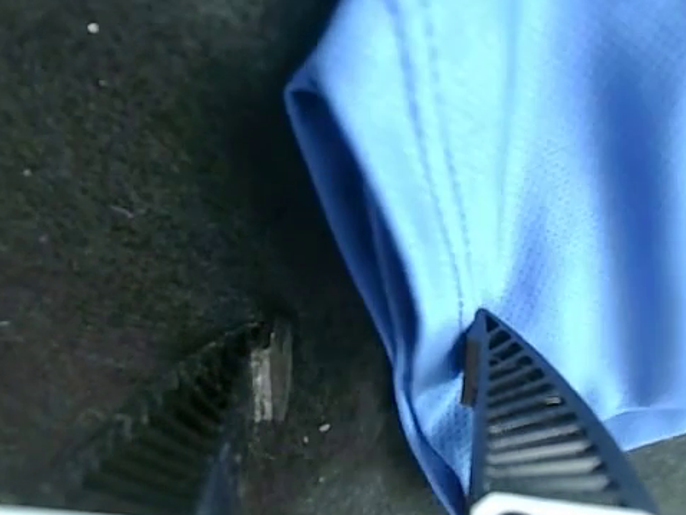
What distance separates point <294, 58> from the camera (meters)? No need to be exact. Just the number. 0.11
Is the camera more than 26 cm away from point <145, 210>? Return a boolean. false
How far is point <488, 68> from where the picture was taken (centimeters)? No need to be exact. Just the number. 12
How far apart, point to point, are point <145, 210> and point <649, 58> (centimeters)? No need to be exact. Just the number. 10
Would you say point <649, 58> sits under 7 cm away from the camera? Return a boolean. false
